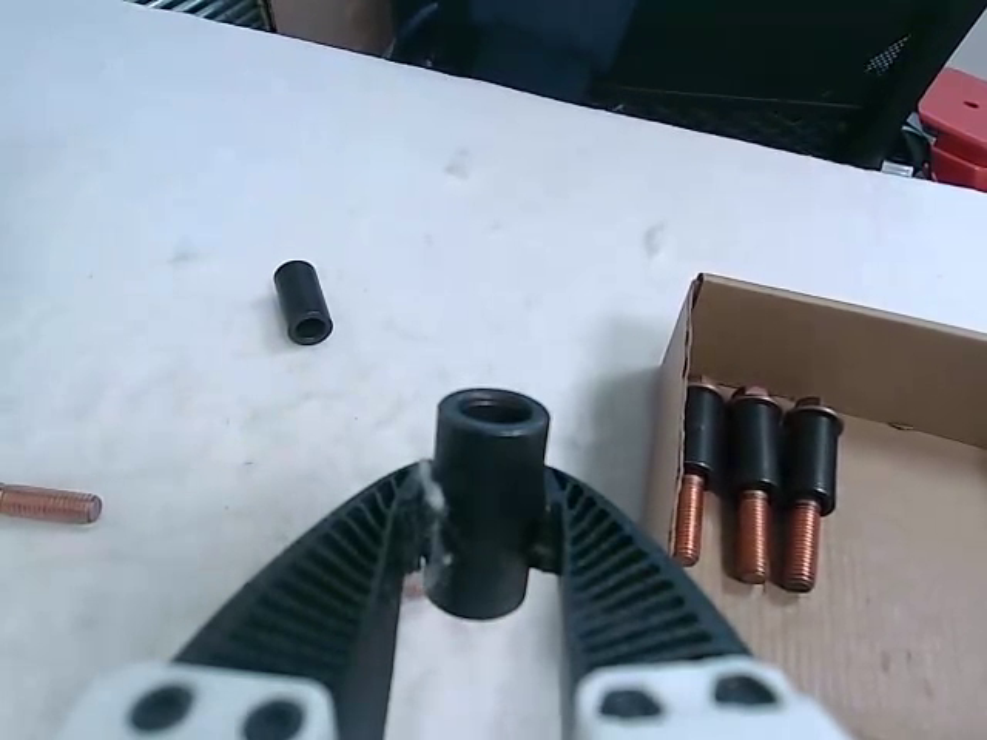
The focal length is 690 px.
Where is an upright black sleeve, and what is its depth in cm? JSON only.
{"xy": [492, 447], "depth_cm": 11.9}
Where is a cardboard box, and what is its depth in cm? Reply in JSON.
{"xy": [889, 603], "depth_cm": 22.7}
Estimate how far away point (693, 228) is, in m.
0.358
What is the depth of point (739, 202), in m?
0.378
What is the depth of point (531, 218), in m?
0.350
